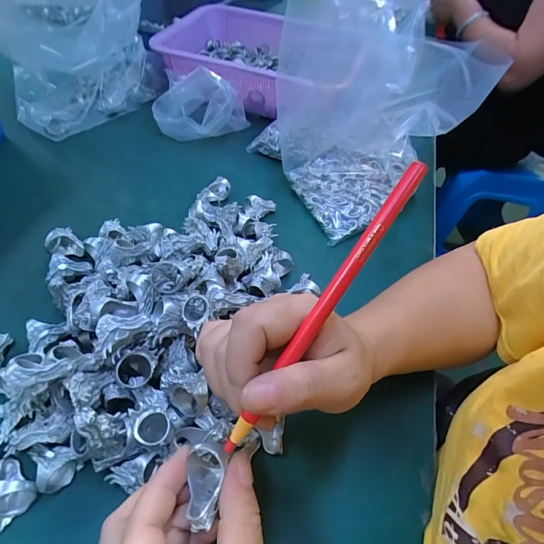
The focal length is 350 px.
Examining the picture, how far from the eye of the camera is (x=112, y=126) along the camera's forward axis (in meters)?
0.506

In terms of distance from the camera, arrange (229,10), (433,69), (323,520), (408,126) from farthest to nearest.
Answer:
(229,10)
(408,126)
(433,69)
(323,520)

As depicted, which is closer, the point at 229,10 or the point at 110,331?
the point at 110,331

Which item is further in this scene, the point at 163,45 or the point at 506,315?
the point at 163,45

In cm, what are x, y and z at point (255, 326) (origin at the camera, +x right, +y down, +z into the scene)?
(-0.8, 2.6, 16.3)

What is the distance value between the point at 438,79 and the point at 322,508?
0.367 meters

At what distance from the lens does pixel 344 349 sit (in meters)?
0.186

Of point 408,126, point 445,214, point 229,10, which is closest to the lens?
point 408,126

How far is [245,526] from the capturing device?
158mm

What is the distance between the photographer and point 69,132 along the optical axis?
49.7 cm

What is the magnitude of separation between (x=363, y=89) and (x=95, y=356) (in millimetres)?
349

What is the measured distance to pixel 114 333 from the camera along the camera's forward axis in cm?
24.2

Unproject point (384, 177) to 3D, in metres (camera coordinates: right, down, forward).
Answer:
(0.136, -0.115, 0.429)

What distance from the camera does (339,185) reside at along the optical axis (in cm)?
42.2

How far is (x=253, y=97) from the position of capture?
0.522 metres

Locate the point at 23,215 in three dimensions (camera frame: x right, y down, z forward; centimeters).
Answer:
(-28.7, -6.5, 40.0)

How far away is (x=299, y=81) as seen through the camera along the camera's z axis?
0.452 m

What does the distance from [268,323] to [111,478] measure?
0.168 metres

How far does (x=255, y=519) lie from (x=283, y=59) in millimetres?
619

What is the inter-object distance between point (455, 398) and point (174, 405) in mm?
265

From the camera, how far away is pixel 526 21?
595 millimetres

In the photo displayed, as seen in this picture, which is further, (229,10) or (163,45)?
(229,10)

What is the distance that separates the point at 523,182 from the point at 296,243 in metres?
0.784
